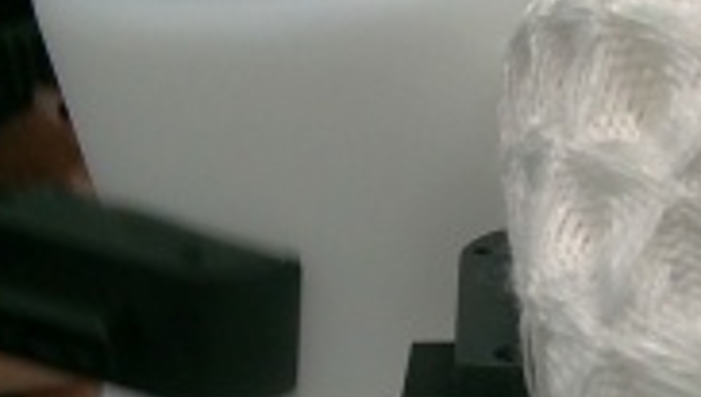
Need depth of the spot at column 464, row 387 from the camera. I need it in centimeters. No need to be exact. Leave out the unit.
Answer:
8
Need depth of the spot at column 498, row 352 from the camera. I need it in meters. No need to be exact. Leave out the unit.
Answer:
0.09
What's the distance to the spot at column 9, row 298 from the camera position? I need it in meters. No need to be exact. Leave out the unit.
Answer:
0.12
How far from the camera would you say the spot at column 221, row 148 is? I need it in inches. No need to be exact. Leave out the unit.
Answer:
5
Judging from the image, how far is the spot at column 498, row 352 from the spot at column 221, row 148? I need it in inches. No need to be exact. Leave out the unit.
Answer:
2
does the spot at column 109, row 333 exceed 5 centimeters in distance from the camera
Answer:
yes
